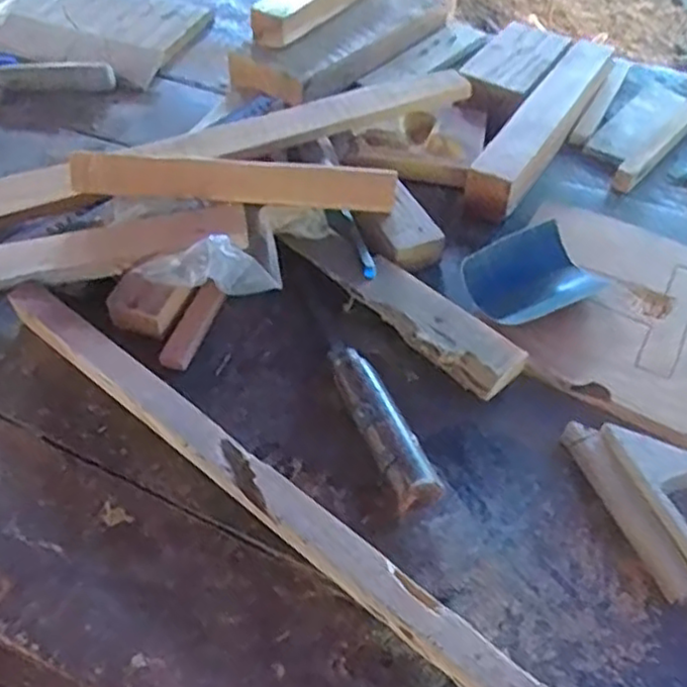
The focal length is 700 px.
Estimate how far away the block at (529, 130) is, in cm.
68.1
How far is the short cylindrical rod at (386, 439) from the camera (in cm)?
47.0
